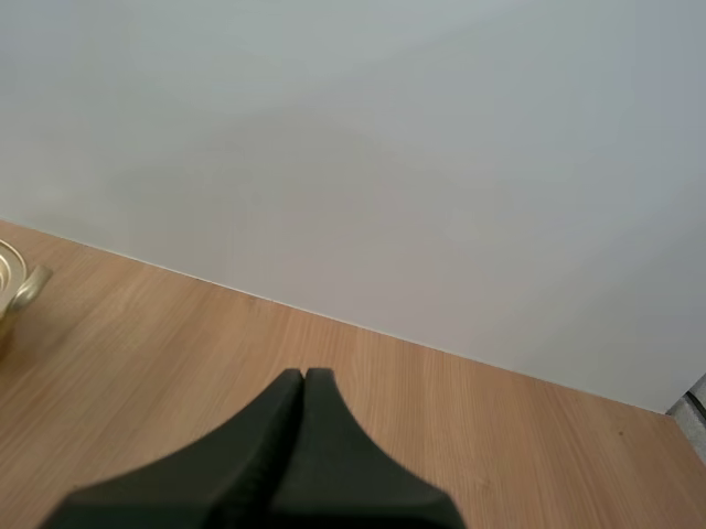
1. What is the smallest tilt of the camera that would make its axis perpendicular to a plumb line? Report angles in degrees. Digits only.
31
